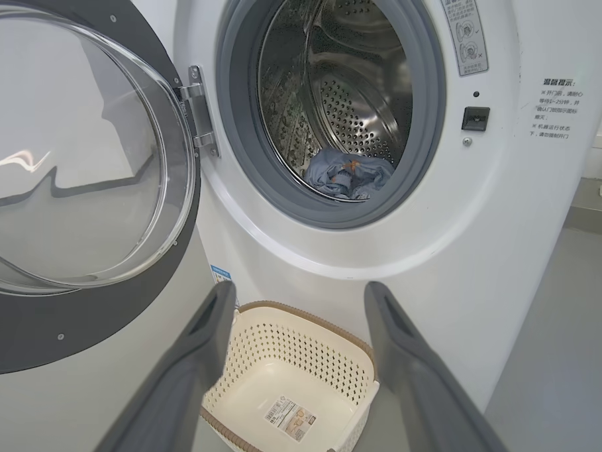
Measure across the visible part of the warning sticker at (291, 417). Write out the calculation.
Physical size ≈ 6.9 cm
Edges: (273, 405), (308, 429)
Size in pixels = √((308 - 273)² + (429 - 405)²) = 42 px
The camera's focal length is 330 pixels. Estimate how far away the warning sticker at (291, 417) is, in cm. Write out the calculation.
Distance from the camera = focal length · physical size / size in pixels = 330 · 6.9 / 42 = 54.2 cm
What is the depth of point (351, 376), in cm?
50.4
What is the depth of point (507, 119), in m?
0.27
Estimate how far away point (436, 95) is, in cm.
30.2
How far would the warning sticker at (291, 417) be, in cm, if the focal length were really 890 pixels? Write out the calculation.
Distance from the camera = focal length · physical size / size in pixels = 890 · 6.9 / 42 = 146.2 cm
